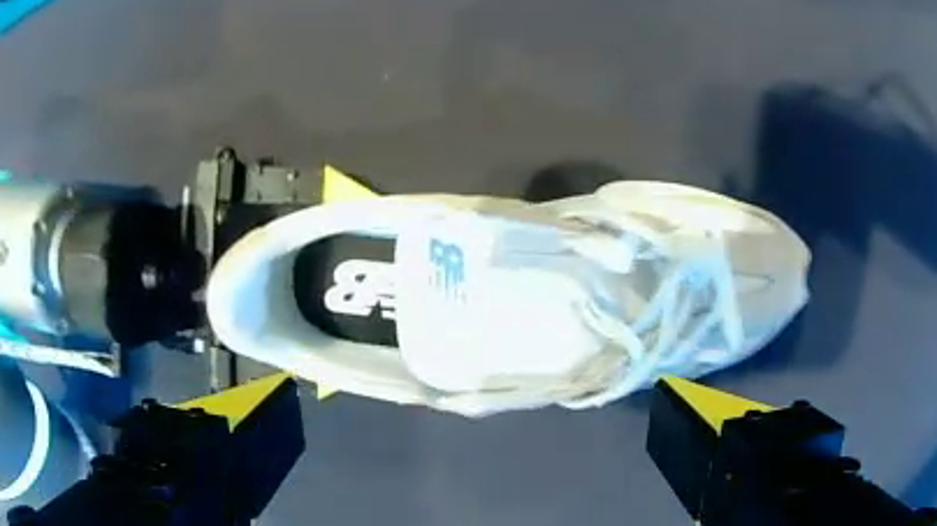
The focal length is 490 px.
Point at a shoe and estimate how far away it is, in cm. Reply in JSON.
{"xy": [562, 302], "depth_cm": 18.1}
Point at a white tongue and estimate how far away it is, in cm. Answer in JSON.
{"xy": [483, 313], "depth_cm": 17.2}
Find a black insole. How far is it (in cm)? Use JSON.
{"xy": [344, 272], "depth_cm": 24.3}
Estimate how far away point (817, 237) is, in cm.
25.9
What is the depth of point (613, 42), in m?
0.274
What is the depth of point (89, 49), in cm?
31.2
